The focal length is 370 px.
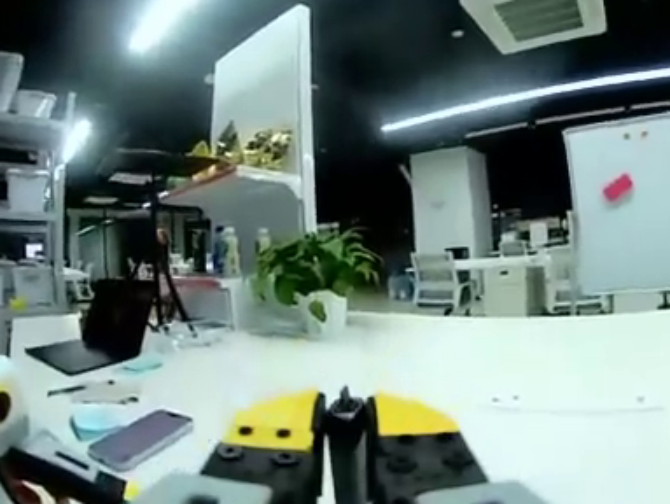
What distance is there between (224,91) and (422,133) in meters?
3.93

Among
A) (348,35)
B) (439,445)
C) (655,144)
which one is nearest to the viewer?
(439,445)

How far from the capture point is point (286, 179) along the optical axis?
133.7 cm

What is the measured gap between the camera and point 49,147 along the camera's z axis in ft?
6.41

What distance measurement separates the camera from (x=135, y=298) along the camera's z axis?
2.986 ft

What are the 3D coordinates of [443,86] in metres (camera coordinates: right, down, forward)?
(1.139, -1.726, 3.481)

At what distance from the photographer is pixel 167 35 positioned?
7.932 ft

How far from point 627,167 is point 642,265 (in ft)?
1.10

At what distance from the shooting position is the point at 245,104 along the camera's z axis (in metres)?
1.66

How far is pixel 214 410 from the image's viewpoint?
54.8 cm

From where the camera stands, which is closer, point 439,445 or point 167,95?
point 439,445

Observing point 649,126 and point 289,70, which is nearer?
point 649,126

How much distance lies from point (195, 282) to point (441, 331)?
84.5 cm

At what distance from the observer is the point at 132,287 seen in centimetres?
93.3

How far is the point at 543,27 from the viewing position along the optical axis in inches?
78.89

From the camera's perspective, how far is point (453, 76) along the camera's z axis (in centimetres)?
325.4

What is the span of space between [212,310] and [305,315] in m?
0.36

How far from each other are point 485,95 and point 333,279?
3633mm

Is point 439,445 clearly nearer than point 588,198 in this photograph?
Yes

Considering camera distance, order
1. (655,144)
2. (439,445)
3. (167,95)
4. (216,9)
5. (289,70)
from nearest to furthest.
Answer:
(439,445) → (655,144) → (289,70) → (216,9) → (167,95)

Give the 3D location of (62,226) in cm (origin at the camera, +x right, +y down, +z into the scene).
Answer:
(-157.0, -10.1, 169.3)

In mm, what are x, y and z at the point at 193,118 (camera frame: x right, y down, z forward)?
(-1732, -1579, 4016)

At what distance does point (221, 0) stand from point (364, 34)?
3.887ft
